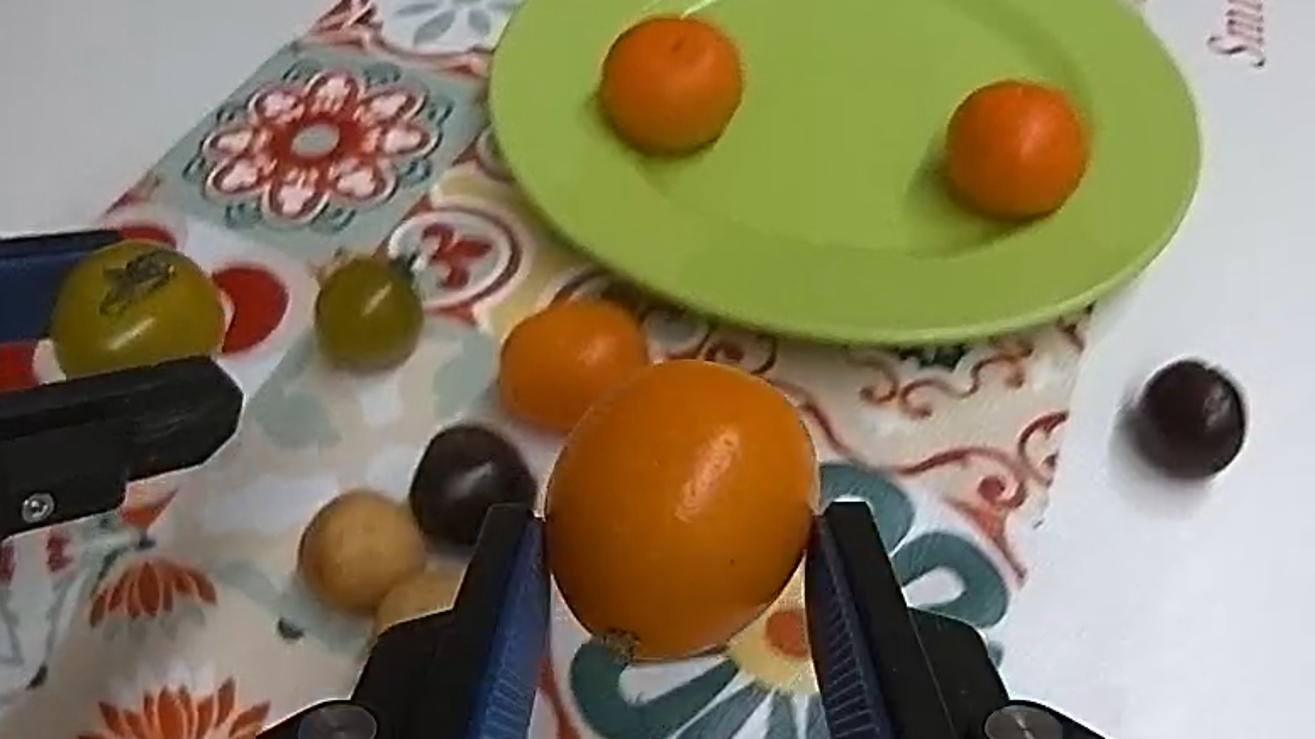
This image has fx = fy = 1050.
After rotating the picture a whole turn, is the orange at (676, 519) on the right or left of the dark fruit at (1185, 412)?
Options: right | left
left
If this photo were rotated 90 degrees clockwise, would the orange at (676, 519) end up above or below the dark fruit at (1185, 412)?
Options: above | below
above
